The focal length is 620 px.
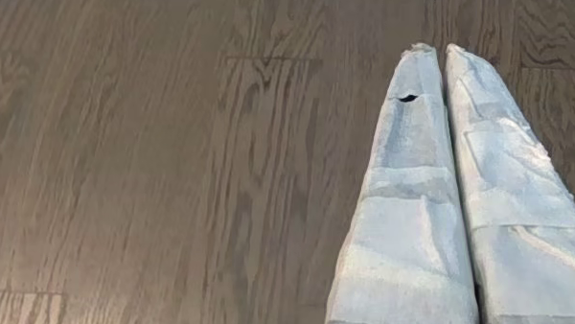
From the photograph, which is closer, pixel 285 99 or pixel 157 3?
pixel 285 99

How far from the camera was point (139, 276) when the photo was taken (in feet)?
2.509

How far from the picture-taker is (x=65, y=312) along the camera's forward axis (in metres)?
0.766

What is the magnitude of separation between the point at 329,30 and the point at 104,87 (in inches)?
12.02

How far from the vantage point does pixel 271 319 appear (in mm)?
723

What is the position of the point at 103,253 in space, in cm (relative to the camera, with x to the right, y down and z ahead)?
(-20.9, 10.5, 78.2)

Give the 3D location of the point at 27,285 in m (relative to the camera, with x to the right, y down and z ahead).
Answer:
(-0.292, 0.138, 0.784)

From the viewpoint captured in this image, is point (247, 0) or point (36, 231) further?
point (247, 0)

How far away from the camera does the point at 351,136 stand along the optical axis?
2.559ft

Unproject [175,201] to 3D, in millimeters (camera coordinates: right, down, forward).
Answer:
(-130, 46, 788)

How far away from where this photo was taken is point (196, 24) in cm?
87.5

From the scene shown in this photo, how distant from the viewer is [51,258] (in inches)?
31.15

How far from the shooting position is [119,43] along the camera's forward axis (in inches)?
34.74

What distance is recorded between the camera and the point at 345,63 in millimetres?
817

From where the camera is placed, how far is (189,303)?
0.745 meters

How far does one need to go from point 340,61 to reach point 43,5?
43.7 cm

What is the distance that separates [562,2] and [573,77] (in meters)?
0.118

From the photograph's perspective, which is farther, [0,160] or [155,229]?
[0,160]

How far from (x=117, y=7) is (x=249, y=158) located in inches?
12.20

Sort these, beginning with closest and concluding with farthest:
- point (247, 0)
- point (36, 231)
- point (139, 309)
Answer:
point (139, 309) < point (36, 231) < point (247, 0)

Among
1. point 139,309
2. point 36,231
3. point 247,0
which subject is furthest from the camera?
point 247,0

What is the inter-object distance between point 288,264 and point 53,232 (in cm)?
28.6

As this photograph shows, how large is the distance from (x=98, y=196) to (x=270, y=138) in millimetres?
218
